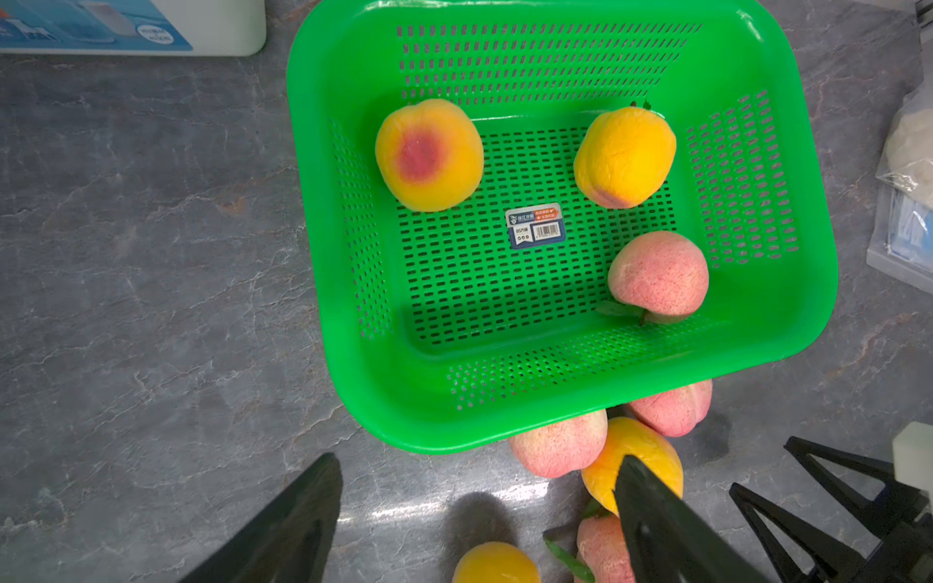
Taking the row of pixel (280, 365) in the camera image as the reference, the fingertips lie below it.
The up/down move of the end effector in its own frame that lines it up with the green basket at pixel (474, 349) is 8.4 cm down.
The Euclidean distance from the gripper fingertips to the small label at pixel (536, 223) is 24.0 cm.
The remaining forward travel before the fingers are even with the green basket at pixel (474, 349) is 16.8 cm.
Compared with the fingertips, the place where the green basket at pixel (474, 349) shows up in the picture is higher.
